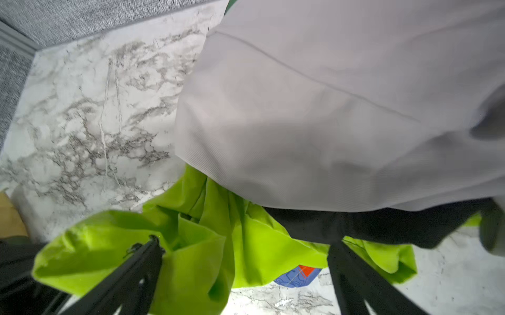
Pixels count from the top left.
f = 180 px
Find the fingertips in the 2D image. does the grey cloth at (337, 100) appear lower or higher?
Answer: Higher.
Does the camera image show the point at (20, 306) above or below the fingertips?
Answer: Below.
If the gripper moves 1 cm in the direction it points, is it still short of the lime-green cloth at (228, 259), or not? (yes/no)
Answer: Yes.
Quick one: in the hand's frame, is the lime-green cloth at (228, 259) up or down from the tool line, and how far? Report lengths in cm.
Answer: Down by 4.3 cm.
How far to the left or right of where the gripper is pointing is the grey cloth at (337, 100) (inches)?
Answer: Right by 2.5 in.
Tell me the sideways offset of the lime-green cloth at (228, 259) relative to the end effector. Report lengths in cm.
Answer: Left by 1.1 cm.
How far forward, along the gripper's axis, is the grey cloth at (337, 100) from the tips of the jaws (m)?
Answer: 0.058 m.
